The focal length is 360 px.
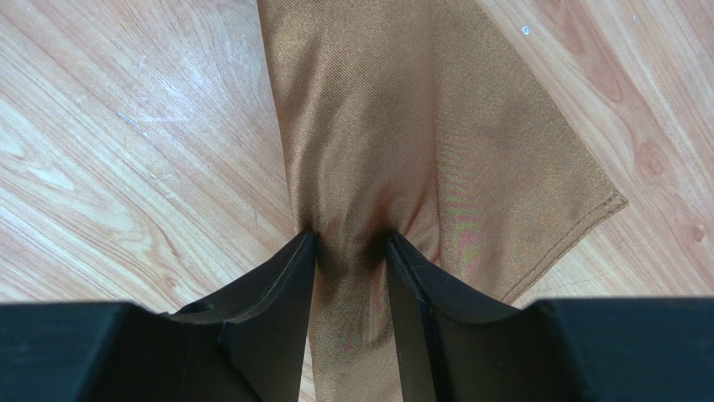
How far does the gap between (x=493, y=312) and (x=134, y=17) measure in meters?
0.146

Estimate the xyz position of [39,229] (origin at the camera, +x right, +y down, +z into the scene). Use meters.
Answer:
(-0.127, 0.012, 0.144)

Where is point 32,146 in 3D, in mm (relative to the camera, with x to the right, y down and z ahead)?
(-121, -20, 134)

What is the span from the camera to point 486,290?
16.8 centimetres

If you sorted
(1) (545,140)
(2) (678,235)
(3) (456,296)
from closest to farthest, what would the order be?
1. (3) (456,296)
2. (1) (545,140)
3. (2) (678,235)

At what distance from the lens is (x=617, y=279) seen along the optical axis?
175 mm

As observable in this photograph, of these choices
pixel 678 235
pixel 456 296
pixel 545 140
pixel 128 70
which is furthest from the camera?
pixel 678 235

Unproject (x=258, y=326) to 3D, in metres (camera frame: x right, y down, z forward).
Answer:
(-0.017, 0.023, 0.066)

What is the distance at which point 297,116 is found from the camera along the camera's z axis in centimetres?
13.6

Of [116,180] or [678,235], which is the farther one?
[678,235]

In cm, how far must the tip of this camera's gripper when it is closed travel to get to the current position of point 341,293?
2.5

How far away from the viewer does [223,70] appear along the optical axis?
0.435 ft

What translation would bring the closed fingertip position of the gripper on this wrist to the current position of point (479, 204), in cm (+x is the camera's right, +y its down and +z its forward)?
(5.5, -1.5, 0.6)

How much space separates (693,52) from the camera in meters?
0.146

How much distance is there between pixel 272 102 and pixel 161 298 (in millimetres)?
99

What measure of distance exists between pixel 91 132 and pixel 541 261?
0.650 ft

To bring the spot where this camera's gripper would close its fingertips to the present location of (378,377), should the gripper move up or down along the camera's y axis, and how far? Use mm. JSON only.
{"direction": "down", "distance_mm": 69}

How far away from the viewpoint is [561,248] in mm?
167

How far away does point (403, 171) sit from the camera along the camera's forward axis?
144 mm

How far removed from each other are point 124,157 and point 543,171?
0.564 ft

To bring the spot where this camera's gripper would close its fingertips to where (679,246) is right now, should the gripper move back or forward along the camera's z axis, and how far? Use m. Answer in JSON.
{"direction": "forward", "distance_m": 0.023}

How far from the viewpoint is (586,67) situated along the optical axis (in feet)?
0.473

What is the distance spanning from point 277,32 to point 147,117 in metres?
0.059

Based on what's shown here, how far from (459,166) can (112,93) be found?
13.7cm

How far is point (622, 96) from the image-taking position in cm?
14.9

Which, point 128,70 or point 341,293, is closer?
point 128,70

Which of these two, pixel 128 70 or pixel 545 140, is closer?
pixel 128 70
